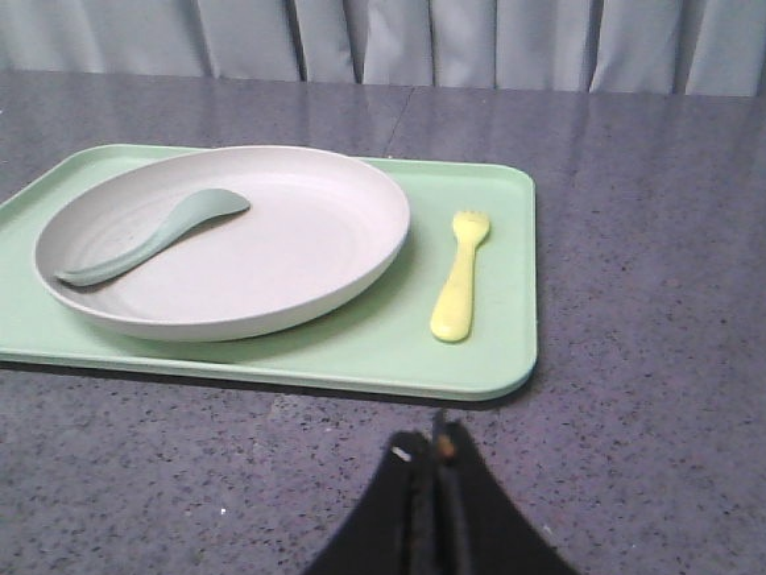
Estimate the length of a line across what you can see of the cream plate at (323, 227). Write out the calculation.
True size ≈ 21.3 cm
Opposite edges: (34, 263), (408, 225)
Size in pixels = √((408 − 34)² + (263 − 225)²) = 376 px
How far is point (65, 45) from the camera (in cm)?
75.9
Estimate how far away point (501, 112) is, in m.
0.650
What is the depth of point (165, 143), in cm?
59.2
